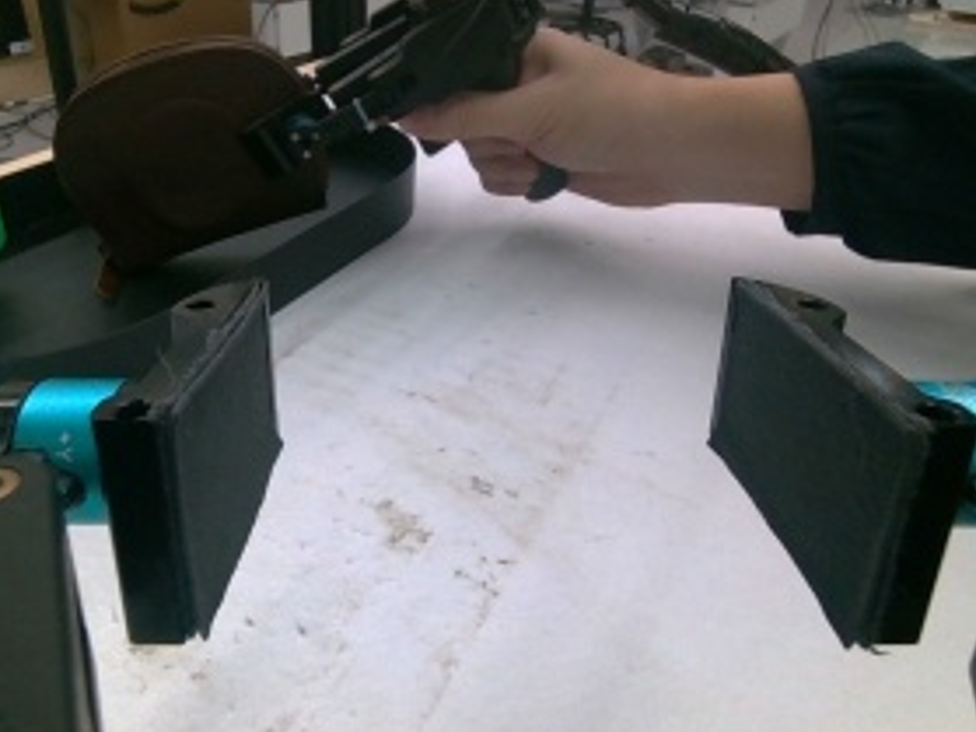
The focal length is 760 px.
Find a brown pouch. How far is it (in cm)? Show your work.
Pixel: (169, 190)
Edge pixels: (152, 52), (225, 238)
Apparent span = sqrt((225 - 152)**2 + (238 - 52)**2) = 200 px
Physical span ~ 8.1 cm
Depth = focal length * physical span / apparent span = 760 * 8.1 / 200 = 30.8 cm
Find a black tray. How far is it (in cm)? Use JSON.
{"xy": [15, 320], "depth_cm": 30.8}
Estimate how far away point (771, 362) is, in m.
0.09
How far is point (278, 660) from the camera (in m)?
0.19
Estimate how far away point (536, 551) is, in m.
0.22
